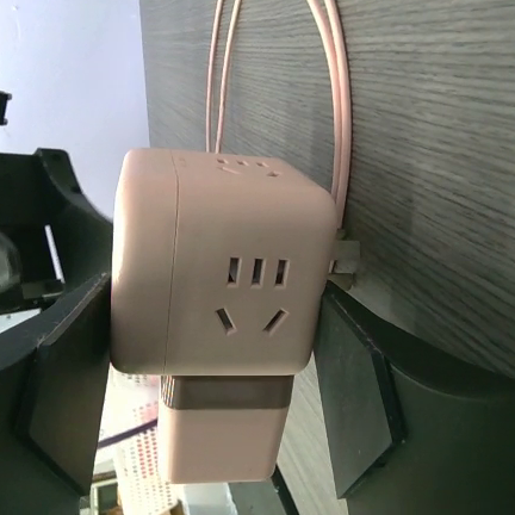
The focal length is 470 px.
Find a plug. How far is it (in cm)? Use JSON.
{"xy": [224, 237], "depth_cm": 11.3}
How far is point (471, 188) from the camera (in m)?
0.104
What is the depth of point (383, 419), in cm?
8.2
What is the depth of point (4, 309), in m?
0.259
